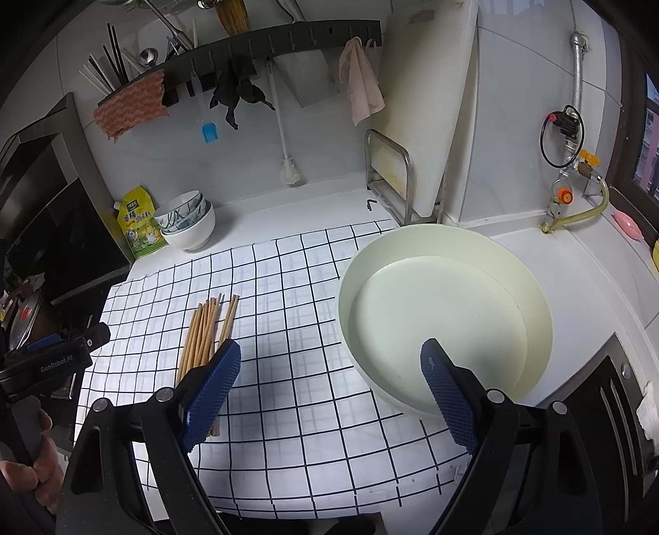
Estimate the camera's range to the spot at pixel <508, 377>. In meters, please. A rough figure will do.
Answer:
0.25
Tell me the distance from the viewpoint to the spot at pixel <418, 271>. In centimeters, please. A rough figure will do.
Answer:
38
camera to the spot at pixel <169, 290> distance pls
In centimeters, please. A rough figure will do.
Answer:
45
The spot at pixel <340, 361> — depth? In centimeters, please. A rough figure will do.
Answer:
32
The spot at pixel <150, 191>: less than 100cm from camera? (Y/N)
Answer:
Y.
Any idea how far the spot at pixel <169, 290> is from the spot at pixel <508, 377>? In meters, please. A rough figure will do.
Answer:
0.60
